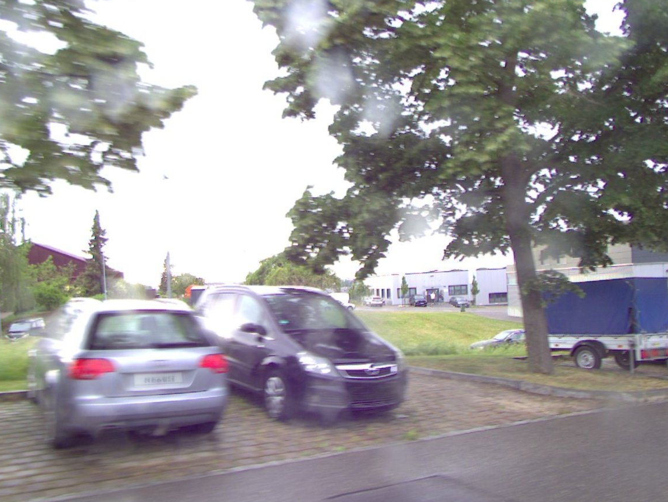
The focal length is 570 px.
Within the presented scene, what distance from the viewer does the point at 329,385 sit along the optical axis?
6483 millimetres

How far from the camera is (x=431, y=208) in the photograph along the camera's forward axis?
14.1 meters

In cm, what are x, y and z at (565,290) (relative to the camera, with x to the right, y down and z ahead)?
(491, 84, 1273)

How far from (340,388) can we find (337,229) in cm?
540

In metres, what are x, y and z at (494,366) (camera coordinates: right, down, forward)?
(3.07, 2.14, 11.26)

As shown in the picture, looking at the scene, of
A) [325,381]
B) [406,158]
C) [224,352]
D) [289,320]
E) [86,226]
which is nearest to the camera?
[224,352]

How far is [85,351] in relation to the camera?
4.84 meters

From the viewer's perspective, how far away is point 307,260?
11547 millimetres

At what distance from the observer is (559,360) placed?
40.2ft

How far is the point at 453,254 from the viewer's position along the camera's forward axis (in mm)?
13173

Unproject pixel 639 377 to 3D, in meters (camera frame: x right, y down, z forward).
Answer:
(5.12, 2.07, 10.08)

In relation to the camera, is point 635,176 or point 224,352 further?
point 635,176

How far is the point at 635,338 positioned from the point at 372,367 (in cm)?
724

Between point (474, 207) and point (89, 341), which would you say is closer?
point (89, 341)

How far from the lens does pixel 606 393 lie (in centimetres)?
864

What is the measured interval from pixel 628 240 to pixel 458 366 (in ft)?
14.3

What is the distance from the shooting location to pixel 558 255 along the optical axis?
1085 centimetres

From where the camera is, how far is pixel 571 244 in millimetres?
10705

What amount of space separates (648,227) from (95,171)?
978cm

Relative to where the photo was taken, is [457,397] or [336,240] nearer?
[457,397]

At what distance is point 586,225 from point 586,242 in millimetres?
284

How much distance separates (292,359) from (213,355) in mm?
1245

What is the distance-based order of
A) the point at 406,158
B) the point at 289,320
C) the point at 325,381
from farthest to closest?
the point at 406,158
the point at 289,320
the point at 325,381
